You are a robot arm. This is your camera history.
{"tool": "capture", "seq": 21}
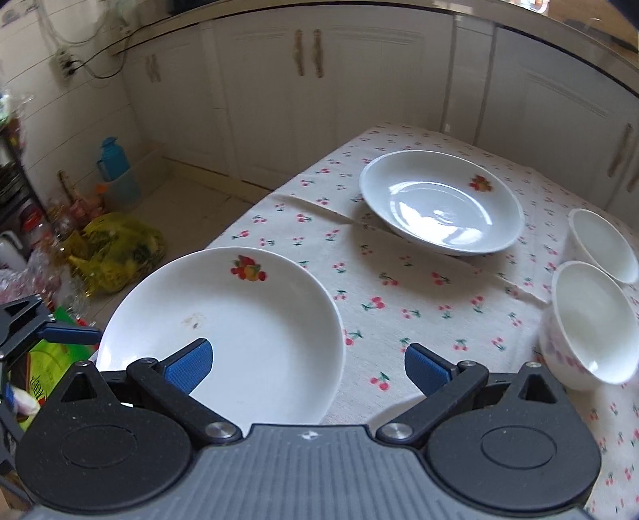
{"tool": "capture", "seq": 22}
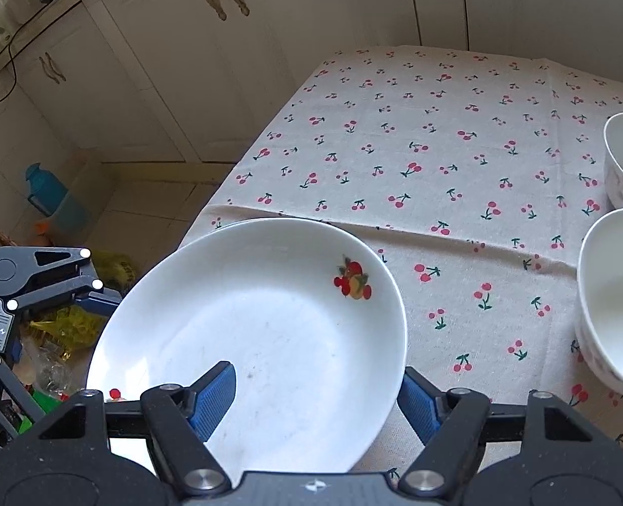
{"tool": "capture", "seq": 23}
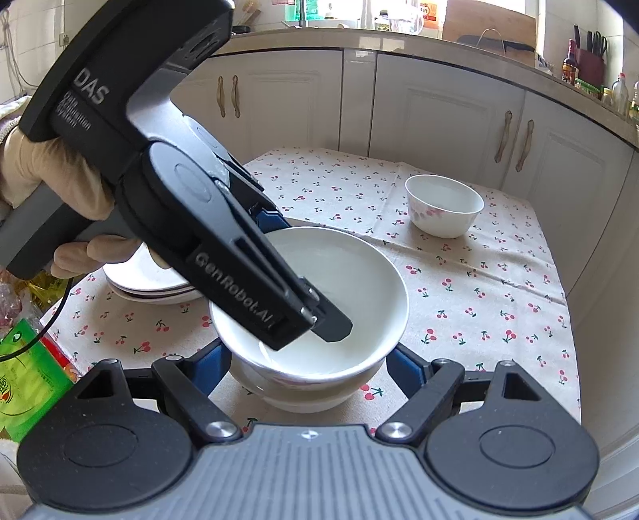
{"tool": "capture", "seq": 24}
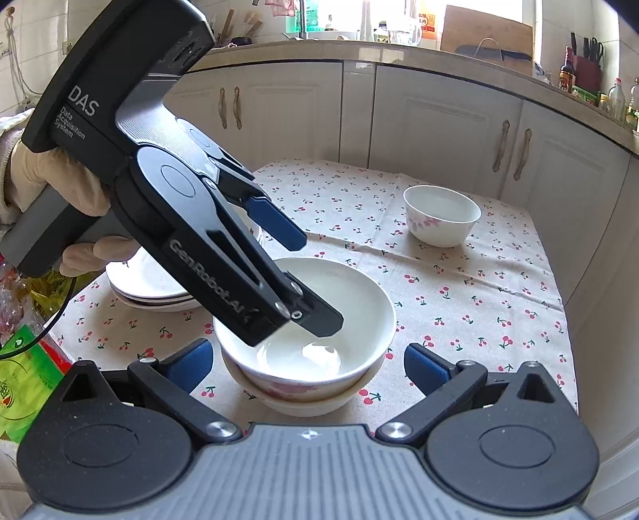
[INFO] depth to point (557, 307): 0.269 meters.
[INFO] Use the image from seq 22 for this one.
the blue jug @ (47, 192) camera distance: 1.228 meters.
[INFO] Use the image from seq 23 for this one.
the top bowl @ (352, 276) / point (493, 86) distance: 0.683 meters.
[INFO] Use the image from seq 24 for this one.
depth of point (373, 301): 0.183 meters.
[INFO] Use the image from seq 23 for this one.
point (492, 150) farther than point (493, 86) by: 0.100 meters.
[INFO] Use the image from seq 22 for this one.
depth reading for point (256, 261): 0.214 meters.
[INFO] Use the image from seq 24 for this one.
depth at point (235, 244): 0.107 meters.
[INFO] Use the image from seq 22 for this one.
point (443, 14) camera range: 0.510 meters.
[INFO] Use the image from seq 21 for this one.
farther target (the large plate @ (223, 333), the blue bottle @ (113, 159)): The blue bottle.
